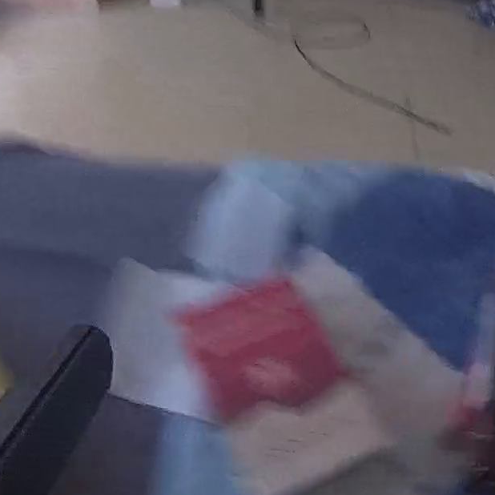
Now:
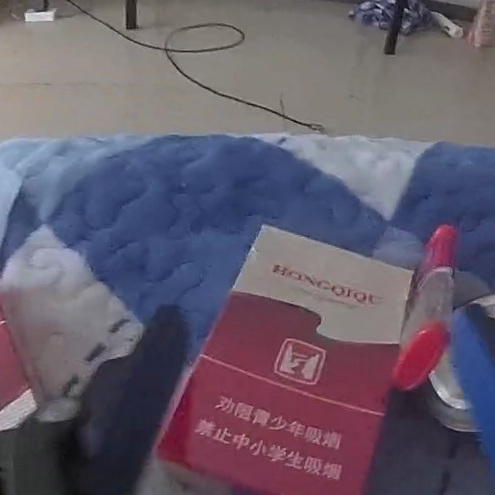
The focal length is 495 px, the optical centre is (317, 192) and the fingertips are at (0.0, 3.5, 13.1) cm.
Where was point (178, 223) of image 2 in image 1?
[419, 248]
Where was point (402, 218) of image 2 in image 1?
out of view
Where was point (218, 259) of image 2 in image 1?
[453, 278]
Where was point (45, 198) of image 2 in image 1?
[318, 226]
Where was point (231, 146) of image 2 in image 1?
[453, 186]
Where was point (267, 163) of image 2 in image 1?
[482, 203]
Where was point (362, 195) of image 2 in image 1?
out of view
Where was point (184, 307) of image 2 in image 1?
[433, 317]
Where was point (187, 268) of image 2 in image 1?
[431, 284]
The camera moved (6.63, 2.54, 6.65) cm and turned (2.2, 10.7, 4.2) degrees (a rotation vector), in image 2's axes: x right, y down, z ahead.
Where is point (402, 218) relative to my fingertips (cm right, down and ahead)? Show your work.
Same point in image 1: out of view, so can't triangulate
Depth by eye ~ 21.5 cm
Right of the camera = (x - centre x) * depth / focal length = (402 - 317) * 21.5 / 495 = 3.7 cm
Down from the camera = (y - centre y) * depth / focal length = (218 - 192) * 21.5 / 495 = 1.1 cm
Offset = (right, down, depth) - fingertips = (3.7, 1.1, 21.5) - (0.0, 3.5, 13.1) = (3.7, -2.4, 8.4) cm
Between the fingers? no
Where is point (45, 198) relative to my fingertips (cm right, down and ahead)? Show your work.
Same point in image 1: (318, 226)
Lens distortion: too large to triangulate
Depth by eye ~ 19.0 cm
Right of the camera ~ -11.7 cm
Down from the camera ~ 0.2 cm
Offset = (right, down, depth) - fingertips = (-11.7, 0.2, 19.0) - (0.0, 3.5, 13.1) = (-11.7, -3.3, 5.9) cm
Between the fingers? no
